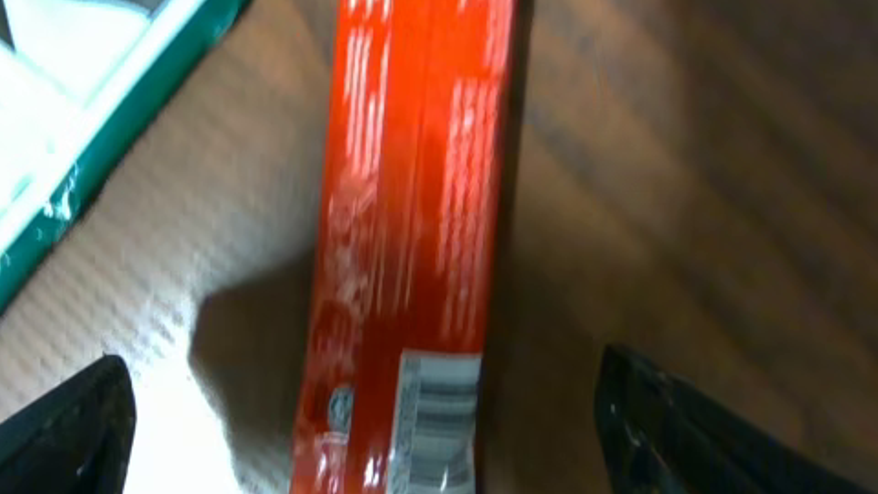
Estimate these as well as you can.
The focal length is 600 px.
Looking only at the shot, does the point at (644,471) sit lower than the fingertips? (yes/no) yes
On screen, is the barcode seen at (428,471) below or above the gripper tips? below
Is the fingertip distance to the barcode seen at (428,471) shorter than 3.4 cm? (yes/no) yes
